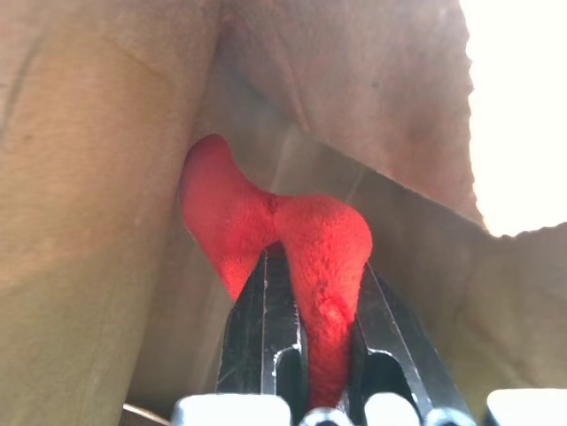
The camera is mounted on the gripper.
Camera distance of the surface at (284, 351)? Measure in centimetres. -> 5.8 centimeters.
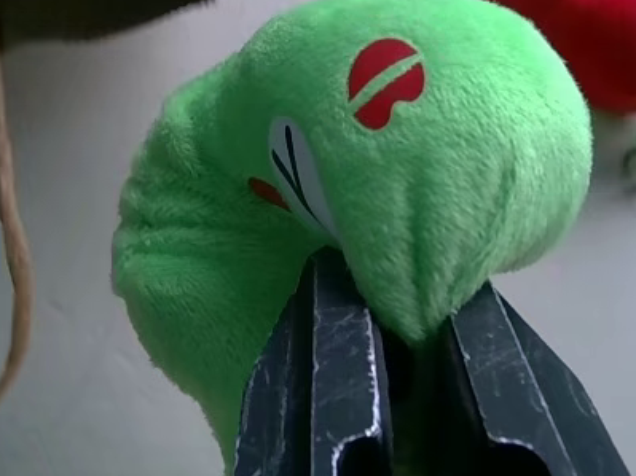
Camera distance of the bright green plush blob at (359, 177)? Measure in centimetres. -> 7.8 centimeters.
